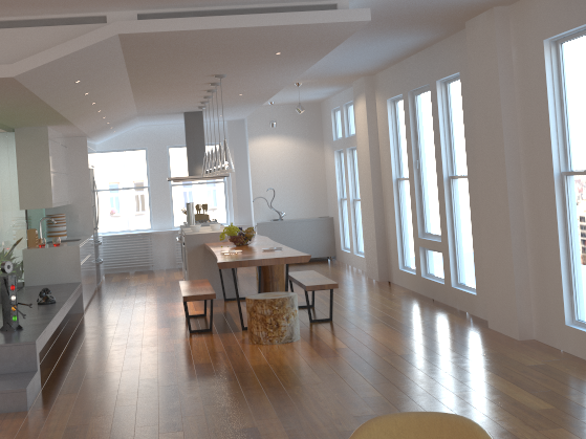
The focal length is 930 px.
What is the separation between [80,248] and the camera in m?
11.2

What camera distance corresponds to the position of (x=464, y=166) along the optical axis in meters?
9.31

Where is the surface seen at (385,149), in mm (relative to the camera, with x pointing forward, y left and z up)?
(11916, -1177, 901)

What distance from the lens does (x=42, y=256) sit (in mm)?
11045

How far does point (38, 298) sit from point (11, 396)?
2.89 meters

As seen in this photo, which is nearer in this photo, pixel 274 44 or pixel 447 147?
pixel 274 44

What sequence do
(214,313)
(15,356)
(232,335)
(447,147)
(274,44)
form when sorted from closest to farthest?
(15,356), (274,44), (232,335), (447,147), (214,313)

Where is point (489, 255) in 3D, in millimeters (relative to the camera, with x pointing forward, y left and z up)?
(8157, -1692, -303)

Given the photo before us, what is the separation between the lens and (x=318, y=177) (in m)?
16.1

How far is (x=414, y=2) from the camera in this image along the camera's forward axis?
7046 millimetres

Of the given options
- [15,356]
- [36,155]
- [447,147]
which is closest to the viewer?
[15,356]

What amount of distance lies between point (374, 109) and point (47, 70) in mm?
6316

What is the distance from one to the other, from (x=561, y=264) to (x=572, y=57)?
1.53 meters

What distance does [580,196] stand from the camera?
22.3 feet

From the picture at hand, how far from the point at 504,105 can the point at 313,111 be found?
28.4ft

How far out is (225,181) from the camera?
54.2 ft

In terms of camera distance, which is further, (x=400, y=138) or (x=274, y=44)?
(x=400, y=138)

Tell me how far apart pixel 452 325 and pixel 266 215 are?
773cm

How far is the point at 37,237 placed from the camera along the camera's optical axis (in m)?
11.6

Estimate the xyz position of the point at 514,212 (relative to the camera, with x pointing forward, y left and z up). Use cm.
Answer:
(761, -178, 6)

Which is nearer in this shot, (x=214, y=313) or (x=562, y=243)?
(x=562, y=243)

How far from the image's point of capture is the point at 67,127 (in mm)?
11432

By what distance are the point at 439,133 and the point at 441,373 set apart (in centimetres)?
362
